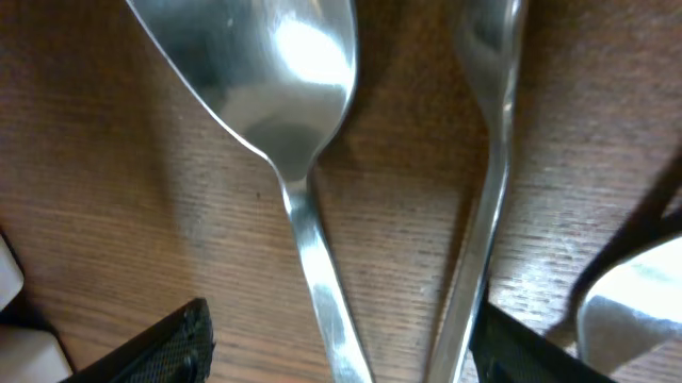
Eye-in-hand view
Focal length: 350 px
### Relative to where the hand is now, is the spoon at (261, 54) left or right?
left

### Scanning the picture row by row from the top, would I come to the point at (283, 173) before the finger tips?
yes

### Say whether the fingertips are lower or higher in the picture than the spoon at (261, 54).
lower

